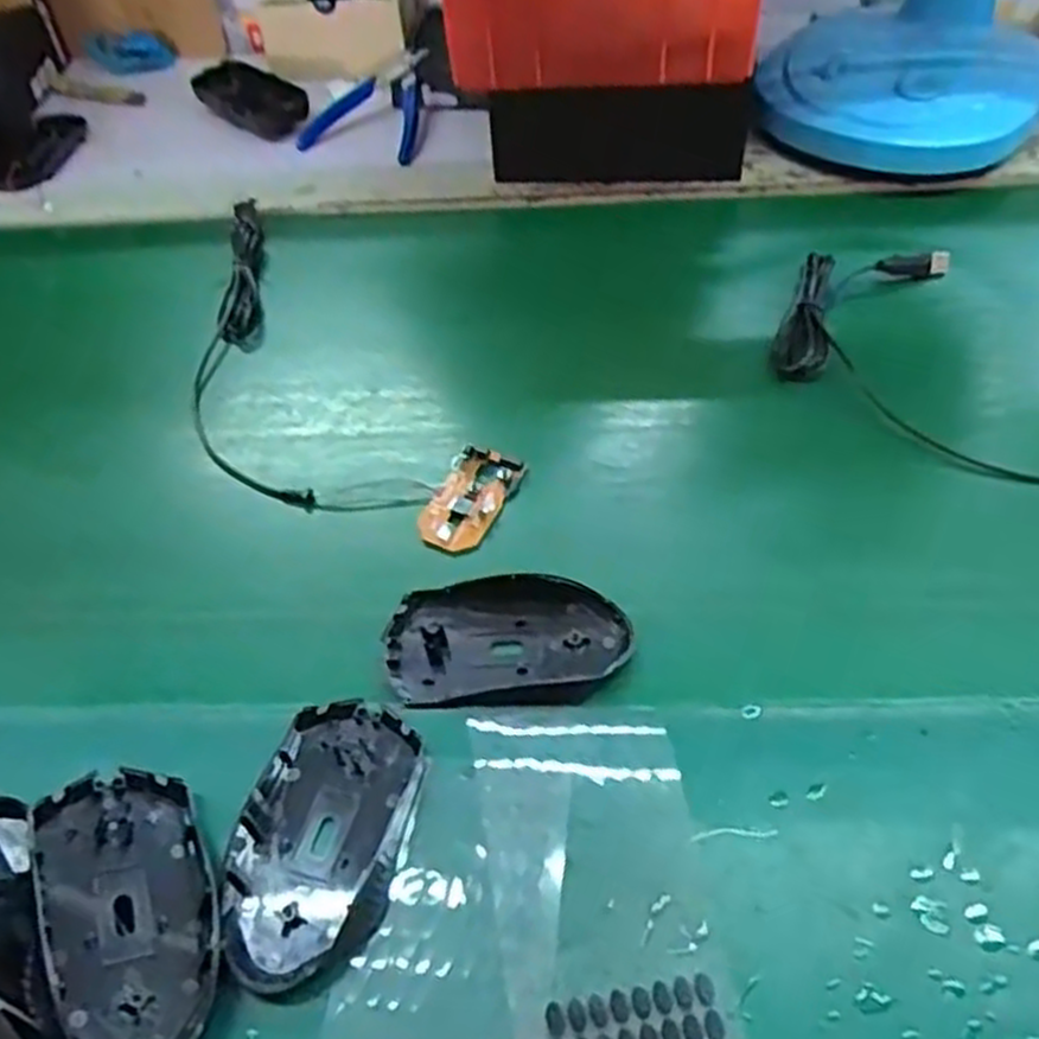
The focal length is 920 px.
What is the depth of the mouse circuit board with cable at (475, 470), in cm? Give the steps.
Edges: (233, 210), (519, 491)
Actual size: about 24.4 cm
Size in the image = sqrt((519 - 233)^2 + (491 - 210)^2) = 401 px
Depth = focal length * actual size / size in the image = 920 * 24.4 / 401 = 56.0 cm
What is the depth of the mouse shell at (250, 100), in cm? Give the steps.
Edges: (197, 75), (302, 122)
Actual size: about 9.5 cm
Size in the image = sqrt((302 - 197)^2 + (122 - 75)^2) = 115 px
Depth = focal length * actual size / size in the image = 920 * 9.5 / 115 = 76.0 cm
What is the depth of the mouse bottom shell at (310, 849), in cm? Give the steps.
Edges: (360, 699), (269, 998)
Actual size: about 12.8 cm
Size in the image = sqrt((360 - 269)^2 + (998 - 699)^2) = 313 px
Depth = focal length * actual size / size in the image = 920 * 12.8 / 313 = 37.6 cm
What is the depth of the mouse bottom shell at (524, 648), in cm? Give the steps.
Edges: (384, 644), (634, 634)
Actual size: about 11.8 cm
Size in the image = sqrt((634 - 384)^2 + (644 - 634)^2) = 250 px
Depth = focal length * actual size / size in the image = 920 * 11.8 / 250 = 43.4 cm
